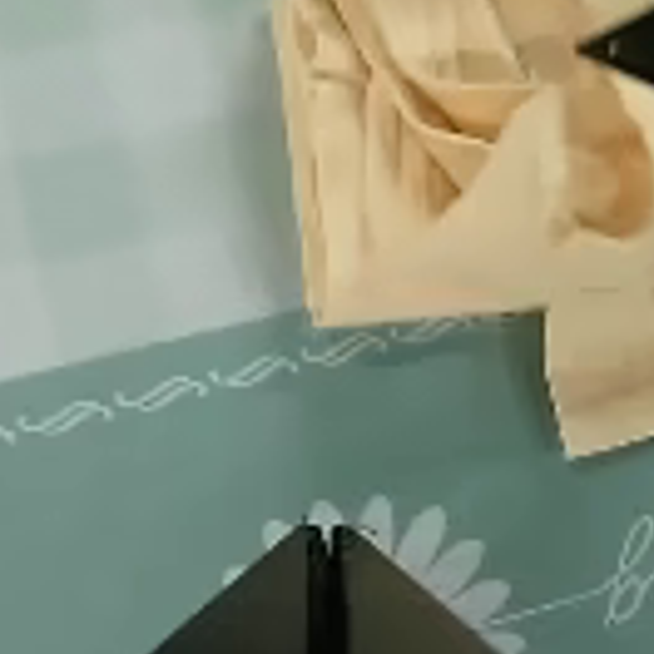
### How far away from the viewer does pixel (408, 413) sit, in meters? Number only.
0.442

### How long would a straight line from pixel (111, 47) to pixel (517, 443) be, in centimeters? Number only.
21.1

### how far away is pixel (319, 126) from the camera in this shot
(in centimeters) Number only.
42.4

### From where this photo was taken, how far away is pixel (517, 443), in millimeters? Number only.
447

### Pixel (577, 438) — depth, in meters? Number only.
0.445

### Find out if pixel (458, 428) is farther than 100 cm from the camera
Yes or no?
no

